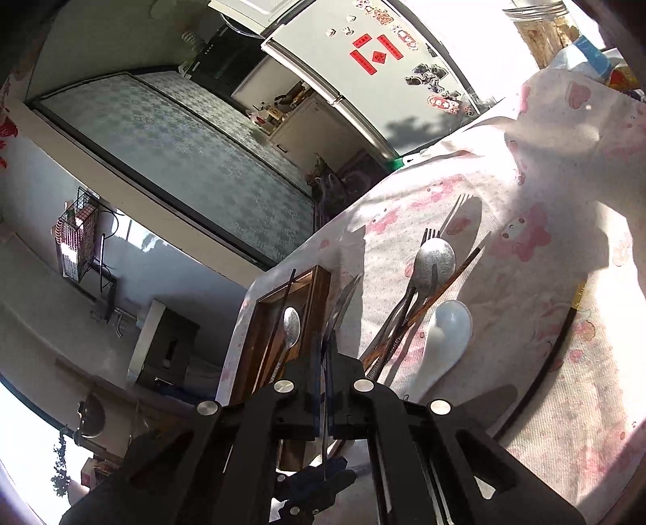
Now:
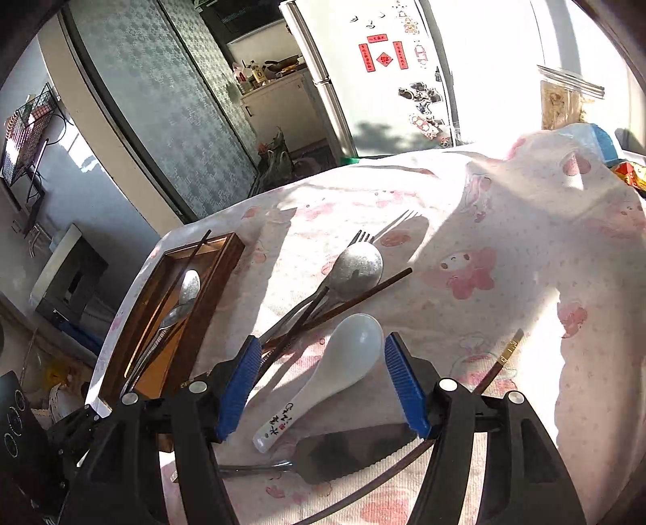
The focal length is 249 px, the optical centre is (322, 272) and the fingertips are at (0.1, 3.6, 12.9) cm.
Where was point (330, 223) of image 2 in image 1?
[398, 230]
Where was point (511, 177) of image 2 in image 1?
[532, 131]
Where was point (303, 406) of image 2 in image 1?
[417, 394]
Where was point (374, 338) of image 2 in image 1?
[463, 319]
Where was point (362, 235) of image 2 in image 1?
[429, 232]
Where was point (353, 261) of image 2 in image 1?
[429, 257]
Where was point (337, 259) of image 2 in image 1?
[415, 260]
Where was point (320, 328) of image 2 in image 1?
[417, 325]
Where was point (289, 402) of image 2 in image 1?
[405, 394]
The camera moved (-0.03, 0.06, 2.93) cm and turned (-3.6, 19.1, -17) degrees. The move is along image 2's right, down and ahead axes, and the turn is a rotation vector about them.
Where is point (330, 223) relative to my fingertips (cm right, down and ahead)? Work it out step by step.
In image 1: (398, 230)
Lens distortion: small
Corrected for the turn = (398, 230) rotated by (3.6, -19.1, 17) degrees = (325, 228)
Shift in x = 325 - 330 = -5 px, too small to triangulate
Depth ≈ 28.7 cm
Right of the camera = (x - centre x) * depth / focal length = (330 - 322) * 28.7 / 249 = 0.9 cm
Down from the camera = (y - centre y) * depth / focal length = (223 - 272) * 28.7 / 249 = -5.6 cm
From the fingertips = (right, down, depth) - fingertips = (0.9, -5.6, 28.7) - (0.1, 3.6, 12.9) = (0.8, -9.2, 15.8) cm
If I closed now, would that point be between the fingertips? no
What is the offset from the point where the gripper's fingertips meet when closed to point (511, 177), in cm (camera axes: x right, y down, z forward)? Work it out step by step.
In image 1: (532, 131)
Lens distortion: too large to triangulate
Depth ≈ 16.6 cm
Right of the camera ≈ 17.4 cm
Down from the camera ≈ -8.7 cm
From the fingertips = (right, down, depth) - fingertips = (17.4, -8.7, 16.6) - (0.1, 3.6, 12.9) = (17.3, -12.3, 3.7) cm
If I closed now, would that point be between the fingertips? no
